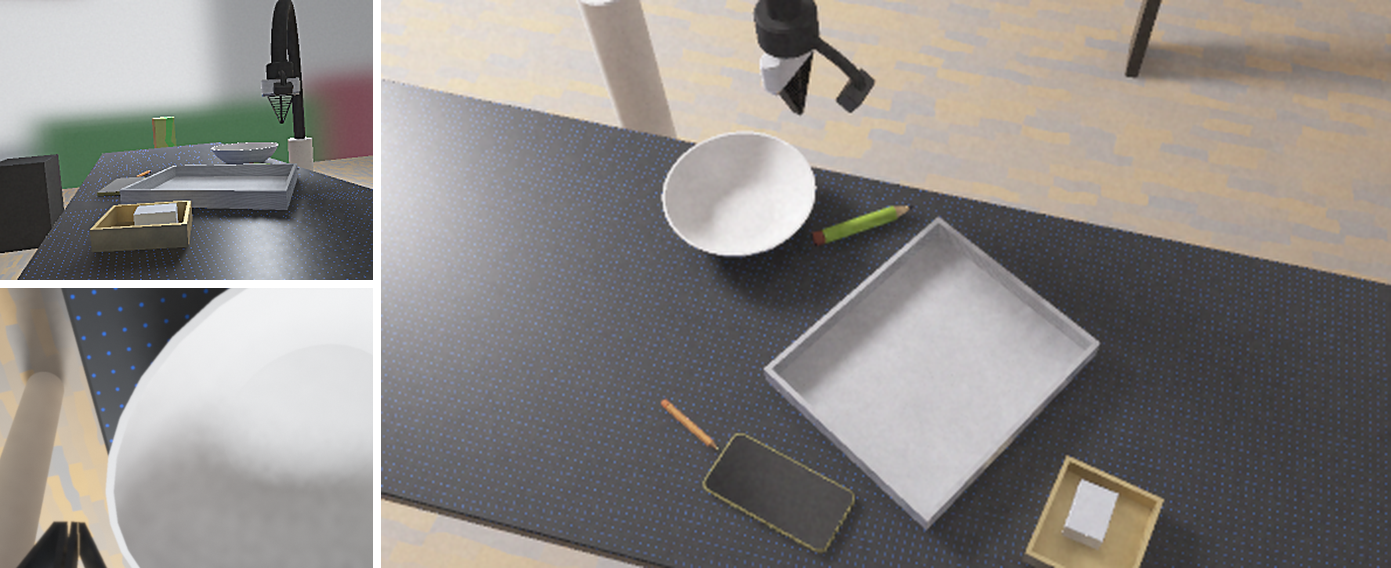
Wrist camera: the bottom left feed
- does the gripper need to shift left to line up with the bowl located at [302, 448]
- no
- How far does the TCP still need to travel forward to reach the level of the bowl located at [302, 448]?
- about 10.4 cm
